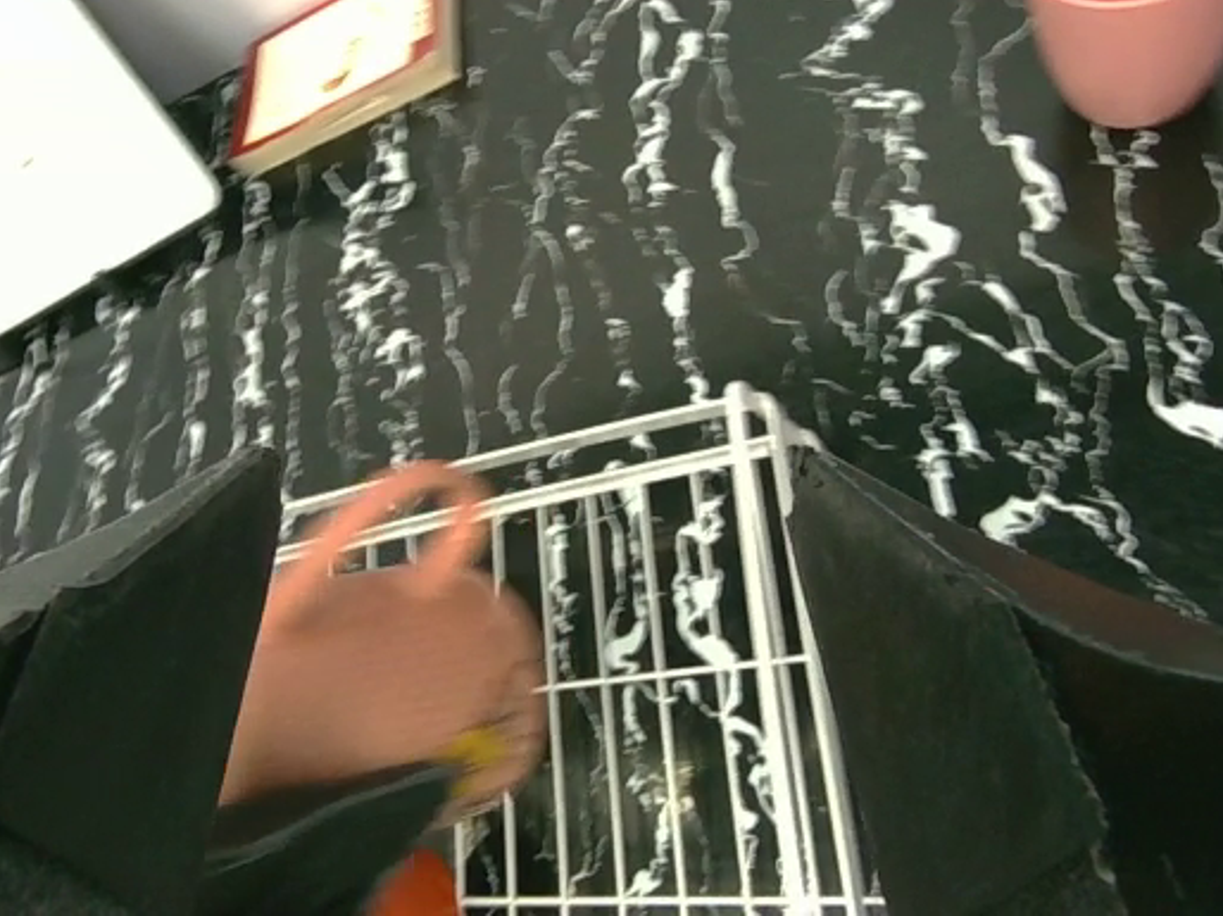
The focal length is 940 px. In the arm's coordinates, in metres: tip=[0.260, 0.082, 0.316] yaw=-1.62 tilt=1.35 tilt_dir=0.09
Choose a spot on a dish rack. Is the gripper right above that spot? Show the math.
Dish rack: at (684, 795)
Where the gripper would land: (915, 665)
Offset right in the picture ≈ -0.108 m
Offset up in the picture ≈ -0.048 m
Picture right, in the arm's axes = (cos(yaw), sin(yaw)) = (cos(-1.62), sin(-1.62)) = (-0.049, -0.999)
Picture up, in the arm's axes = (-sin(yaw), cos(yaw)) = (0.999, -0.049)
Move = offset right * picture right + offset up * picture up = -0.108 * (-0.049, -0.999) + (-0.048) * (0.999, -0.049) = (-0.043, 0.110) m
Target = tip + move = (0.260, 0.082) + (-0.043, 0.110) = (0.217, 0.192) m
Distance to move = sqrt((-0.043)^2 + 0.110^2) = 0.118 m
Lined up (within 0.02 m)? 0.118 >= 0.02, so no
